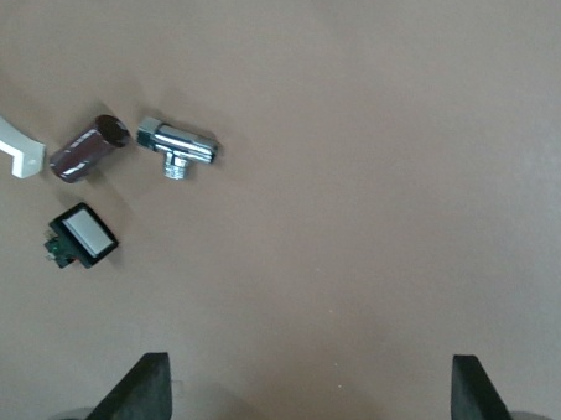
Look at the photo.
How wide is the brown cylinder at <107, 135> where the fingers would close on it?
About 2.5 cm.
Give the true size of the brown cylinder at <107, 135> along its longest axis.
About 6.5 cm.
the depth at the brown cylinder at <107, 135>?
About 36.5 cm.
